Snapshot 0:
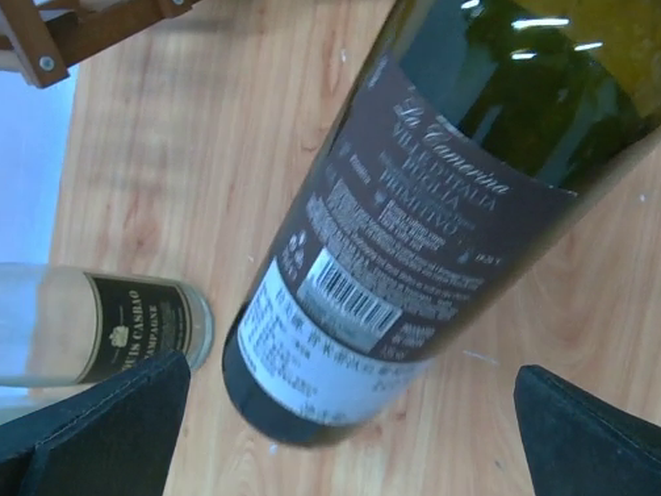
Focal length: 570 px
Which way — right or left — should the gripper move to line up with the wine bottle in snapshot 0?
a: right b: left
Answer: a: right
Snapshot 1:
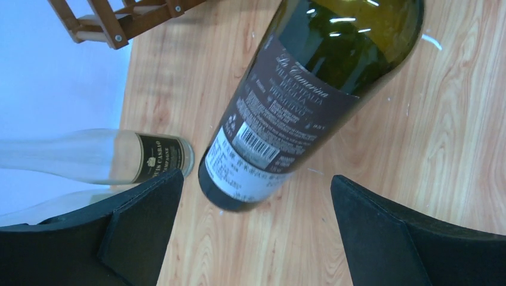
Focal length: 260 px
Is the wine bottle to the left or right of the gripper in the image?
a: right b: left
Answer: a: right
